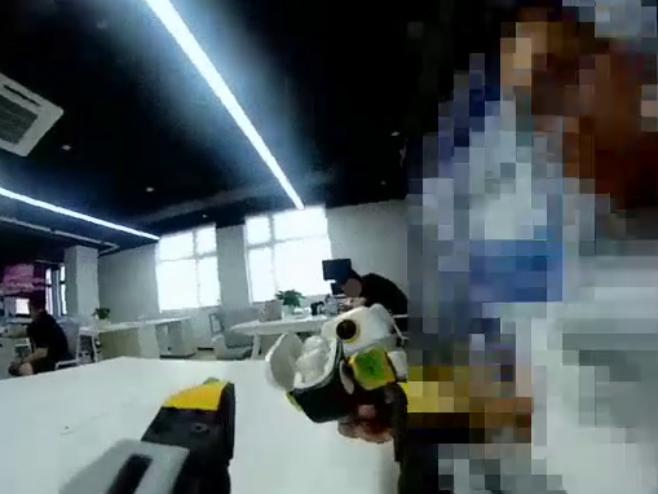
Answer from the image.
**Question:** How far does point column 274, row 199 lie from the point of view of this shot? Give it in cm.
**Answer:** Looks like 466.4cm.

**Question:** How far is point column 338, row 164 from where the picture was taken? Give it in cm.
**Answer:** 383.5cm from the camera.

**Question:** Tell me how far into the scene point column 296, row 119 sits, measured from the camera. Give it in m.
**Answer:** 2.742m, roughly.

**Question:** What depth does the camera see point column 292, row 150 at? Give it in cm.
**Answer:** Maybe 330.8cm.

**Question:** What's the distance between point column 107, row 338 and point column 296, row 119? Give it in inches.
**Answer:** 172.2in or so.

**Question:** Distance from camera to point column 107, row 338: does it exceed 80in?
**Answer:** Yes

